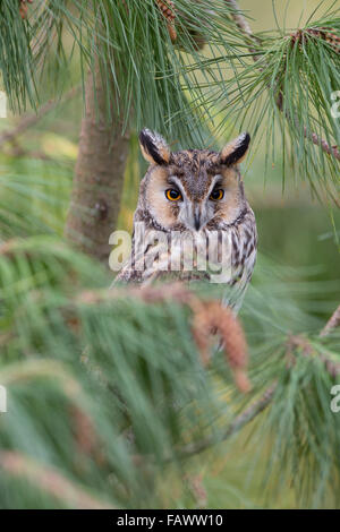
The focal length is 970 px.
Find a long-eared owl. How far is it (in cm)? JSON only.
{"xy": [194, 217], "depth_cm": 84.2}
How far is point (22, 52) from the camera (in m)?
0.728
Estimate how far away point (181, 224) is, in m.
0.871
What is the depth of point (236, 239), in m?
0.889
